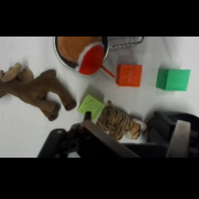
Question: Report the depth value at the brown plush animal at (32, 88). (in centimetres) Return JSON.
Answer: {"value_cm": 29.5}

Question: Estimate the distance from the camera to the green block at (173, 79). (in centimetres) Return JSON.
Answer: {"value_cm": 29.3}

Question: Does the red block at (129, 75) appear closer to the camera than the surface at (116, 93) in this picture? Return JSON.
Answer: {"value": true}

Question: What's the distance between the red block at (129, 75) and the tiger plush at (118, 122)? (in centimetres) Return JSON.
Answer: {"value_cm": 12.8}

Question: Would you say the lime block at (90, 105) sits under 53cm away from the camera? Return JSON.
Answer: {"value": true}

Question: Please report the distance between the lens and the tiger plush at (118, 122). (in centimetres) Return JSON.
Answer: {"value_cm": 31.6}

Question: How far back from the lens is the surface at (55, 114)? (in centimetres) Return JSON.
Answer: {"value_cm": 35.6}

